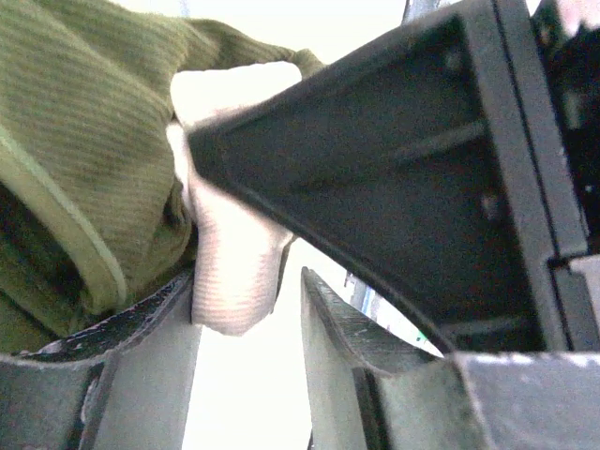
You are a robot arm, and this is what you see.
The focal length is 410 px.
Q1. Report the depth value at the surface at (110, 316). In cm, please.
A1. That's 9 centimetres.

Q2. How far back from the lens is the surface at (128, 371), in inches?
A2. The depth is 3 inches.

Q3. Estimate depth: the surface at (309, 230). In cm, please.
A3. Approximately 10 centimetres.

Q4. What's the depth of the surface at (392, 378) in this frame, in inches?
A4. The depth is 2 inches.

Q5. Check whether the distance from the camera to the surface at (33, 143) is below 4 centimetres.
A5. no

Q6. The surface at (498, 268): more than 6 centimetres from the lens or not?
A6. yes

